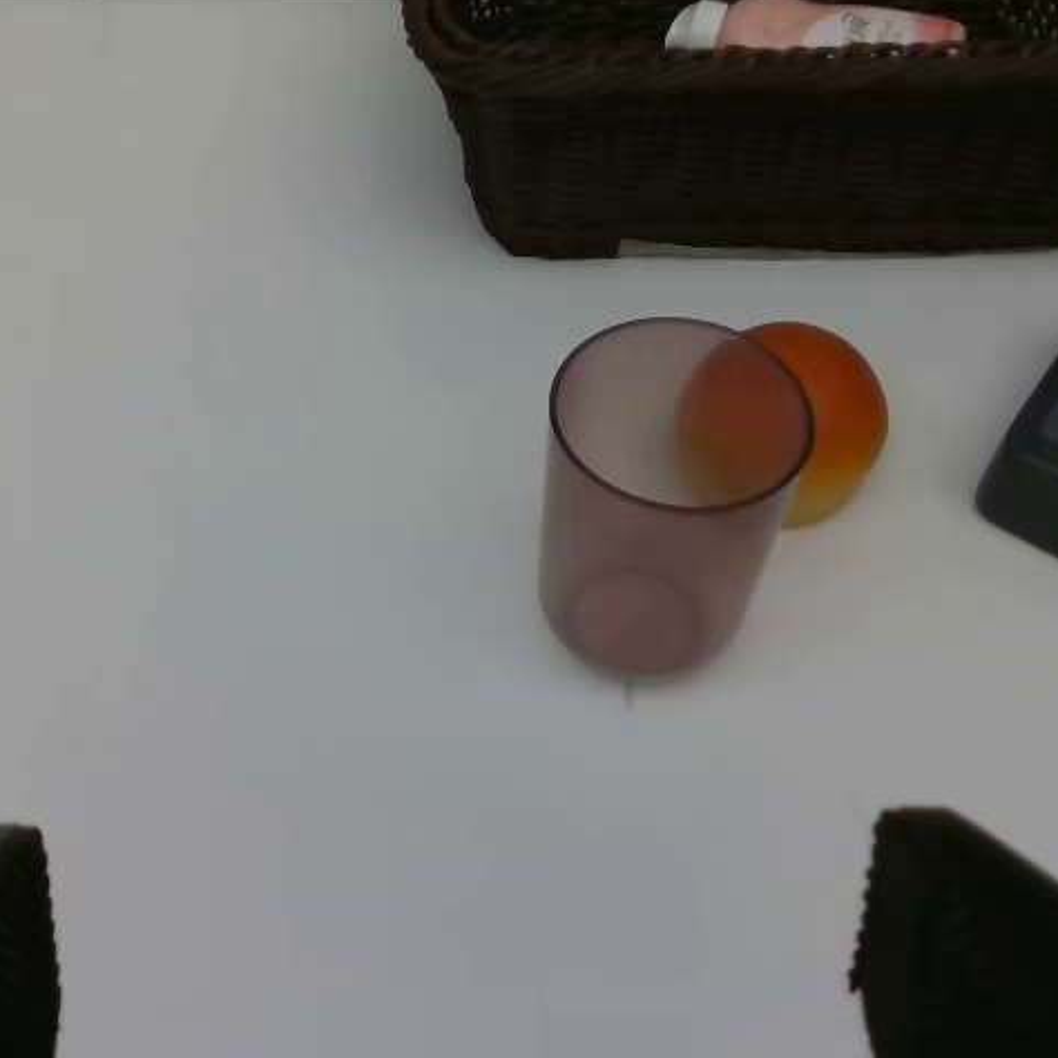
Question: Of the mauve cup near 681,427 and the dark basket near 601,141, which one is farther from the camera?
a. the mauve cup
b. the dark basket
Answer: b.

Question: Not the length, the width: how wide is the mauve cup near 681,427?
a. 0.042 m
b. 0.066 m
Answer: b.

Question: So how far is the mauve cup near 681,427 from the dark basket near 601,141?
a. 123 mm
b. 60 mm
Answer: a.

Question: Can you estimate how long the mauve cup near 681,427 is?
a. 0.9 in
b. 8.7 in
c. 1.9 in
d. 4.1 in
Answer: d.

